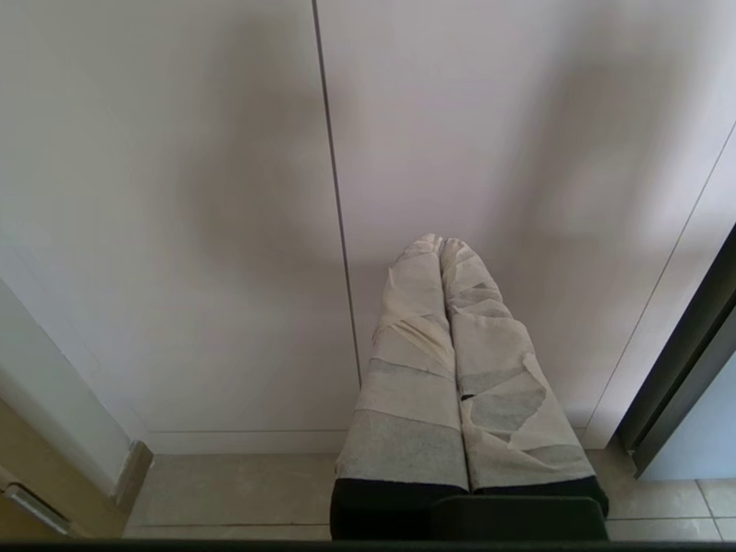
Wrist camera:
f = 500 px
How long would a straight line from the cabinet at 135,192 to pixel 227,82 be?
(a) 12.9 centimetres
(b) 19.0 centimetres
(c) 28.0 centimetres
b
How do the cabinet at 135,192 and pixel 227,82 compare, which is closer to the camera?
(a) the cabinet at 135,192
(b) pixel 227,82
b
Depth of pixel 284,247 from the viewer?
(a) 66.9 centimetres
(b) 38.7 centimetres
a
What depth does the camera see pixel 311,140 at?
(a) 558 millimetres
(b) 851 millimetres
a
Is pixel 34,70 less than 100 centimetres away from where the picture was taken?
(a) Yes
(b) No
a
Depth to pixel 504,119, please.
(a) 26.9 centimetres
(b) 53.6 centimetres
b
